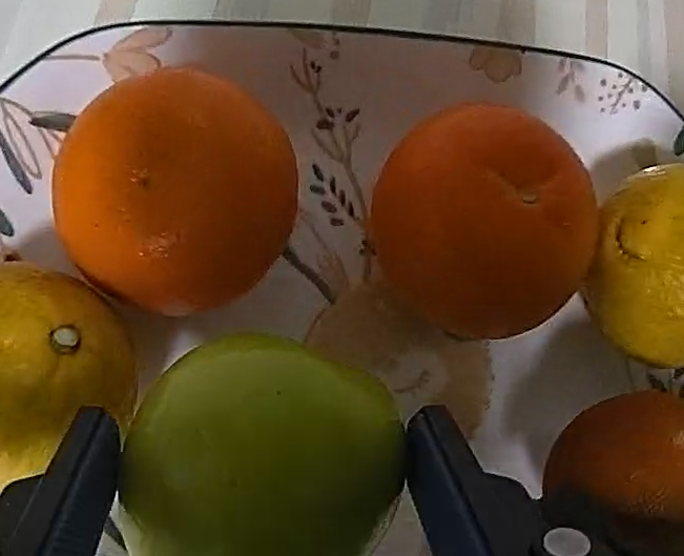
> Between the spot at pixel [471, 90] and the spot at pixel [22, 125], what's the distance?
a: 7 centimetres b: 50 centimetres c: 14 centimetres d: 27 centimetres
c: 14 centimetres
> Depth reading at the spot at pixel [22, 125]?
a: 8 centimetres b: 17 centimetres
b: 17 centimetres
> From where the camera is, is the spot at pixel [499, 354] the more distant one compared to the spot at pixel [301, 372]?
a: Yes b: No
a: Yes
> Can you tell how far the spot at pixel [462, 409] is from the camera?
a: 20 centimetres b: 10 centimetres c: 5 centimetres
a: 20 centimetres
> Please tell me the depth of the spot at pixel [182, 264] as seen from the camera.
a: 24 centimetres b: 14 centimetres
b: 14 centimetres
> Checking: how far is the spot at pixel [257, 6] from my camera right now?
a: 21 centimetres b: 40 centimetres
a: 21 centimetres
